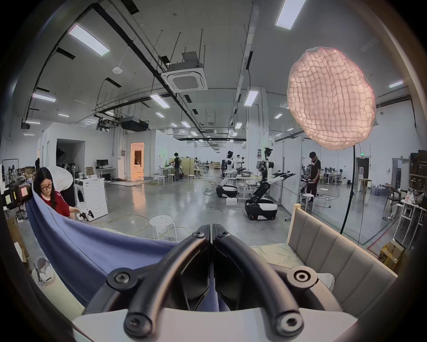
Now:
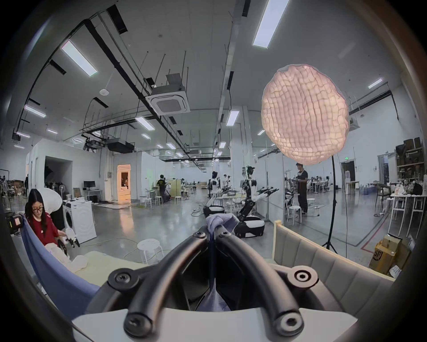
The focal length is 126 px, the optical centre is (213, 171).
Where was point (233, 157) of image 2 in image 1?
[249, 139]
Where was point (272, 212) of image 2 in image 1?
[285, 197]
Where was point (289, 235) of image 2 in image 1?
[308, 220]
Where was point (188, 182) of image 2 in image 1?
[201, 162]
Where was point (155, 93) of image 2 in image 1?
[171, 70]
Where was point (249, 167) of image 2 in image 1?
[267, 149]
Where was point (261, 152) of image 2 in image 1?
[277, 136]
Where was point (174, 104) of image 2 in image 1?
[191, 81]
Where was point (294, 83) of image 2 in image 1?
[323, 64]
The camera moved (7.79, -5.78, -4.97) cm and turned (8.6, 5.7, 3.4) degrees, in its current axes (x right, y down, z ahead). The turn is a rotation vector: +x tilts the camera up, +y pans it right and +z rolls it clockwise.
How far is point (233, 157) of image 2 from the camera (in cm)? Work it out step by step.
Same point in image 1: (249, 139)
Lens distortion: small
With the camera's turn undone = (249, 139) rotated by (-8.6, -5.7, -3.4) degrees = (234, 157)
Parallax in x = 234 - 233 = 1 px, too small to triangulate
Depth by eye ≈ 614.8 cm
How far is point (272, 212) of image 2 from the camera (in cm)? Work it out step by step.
Same point in image 1: (285, 197)
Lens distortion: too large to triangulate
Depth by eye ≈ 297.6 cm
